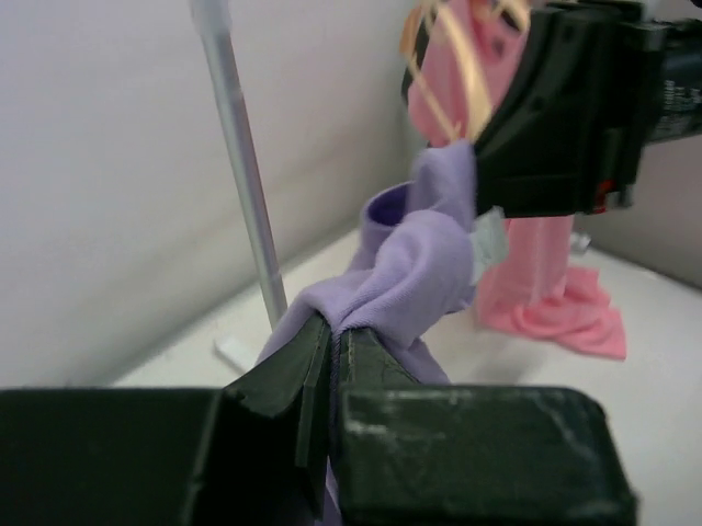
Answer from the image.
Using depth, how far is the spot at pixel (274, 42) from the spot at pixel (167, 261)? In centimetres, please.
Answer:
38.5 centimetres
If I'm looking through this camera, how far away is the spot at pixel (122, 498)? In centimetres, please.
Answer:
2.9 centimetres
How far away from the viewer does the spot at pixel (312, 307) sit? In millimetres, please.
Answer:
132 millimetres
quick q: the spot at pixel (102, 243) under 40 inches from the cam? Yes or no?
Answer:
Yes
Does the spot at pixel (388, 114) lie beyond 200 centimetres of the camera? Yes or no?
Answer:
No
